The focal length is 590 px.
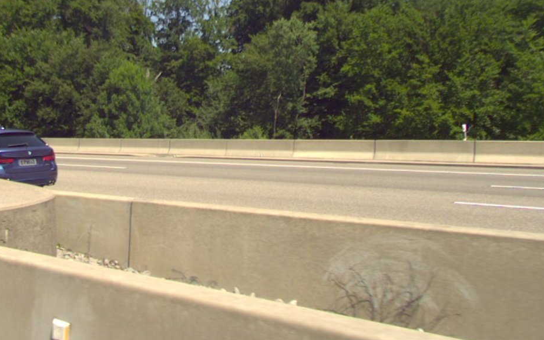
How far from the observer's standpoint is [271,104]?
5943 cm

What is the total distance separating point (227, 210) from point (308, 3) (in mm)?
61148

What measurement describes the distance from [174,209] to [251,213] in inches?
58.0

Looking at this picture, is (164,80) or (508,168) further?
(164,80)

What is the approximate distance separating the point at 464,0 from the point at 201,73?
35201mm

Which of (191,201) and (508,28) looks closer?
(191,201)

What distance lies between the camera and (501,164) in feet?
71.4

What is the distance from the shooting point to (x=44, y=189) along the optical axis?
9348 millimetres

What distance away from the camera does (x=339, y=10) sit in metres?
59.0

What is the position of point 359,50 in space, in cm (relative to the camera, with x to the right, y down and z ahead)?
(914, -1262, 6587)

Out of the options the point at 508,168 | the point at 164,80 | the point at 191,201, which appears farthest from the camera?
the point at 164,80

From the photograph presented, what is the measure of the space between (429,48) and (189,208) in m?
48.3

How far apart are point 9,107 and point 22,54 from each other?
315 inches

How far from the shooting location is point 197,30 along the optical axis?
76629 millimetres

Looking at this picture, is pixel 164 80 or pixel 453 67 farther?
pixel 164 80

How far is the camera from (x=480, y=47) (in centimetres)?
5448

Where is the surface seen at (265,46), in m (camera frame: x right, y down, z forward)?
(-0.72, -13.01, 64.15)

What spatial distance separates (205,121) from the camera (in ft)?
226

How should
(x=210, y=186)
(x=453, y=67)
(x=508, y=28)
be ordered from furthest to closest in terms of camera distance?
(x=453, y=67)
(x=508, y=28)
(x=210, y=186)

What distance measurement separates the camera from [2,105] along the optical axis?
59294mm

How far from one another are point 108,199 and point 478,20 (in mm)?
50006

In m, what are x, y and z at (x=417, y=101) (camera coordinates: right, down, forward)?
(11.48, -5.54, 50.89)

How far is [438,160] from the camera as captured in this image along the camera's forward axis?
76.0 feet
